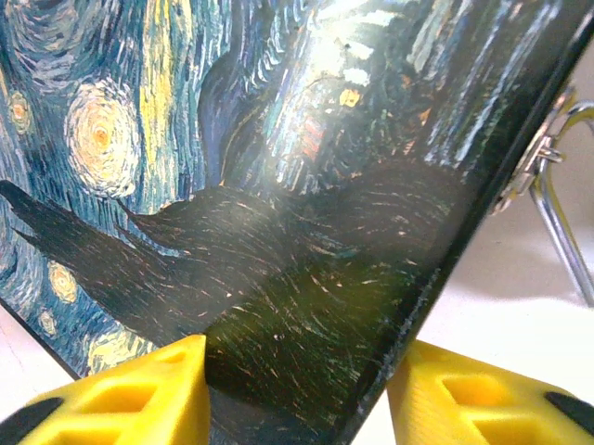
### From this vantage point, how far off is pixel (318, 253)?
7.2cm

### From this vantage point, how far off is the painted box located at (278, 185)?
7.3cm

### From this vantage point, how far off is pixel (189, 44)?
7.7cm

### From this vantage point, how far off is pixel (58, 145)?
10.7cm

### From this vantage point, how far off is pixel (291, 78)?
6.7cm

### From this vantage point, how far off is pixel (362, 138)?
6.3cm

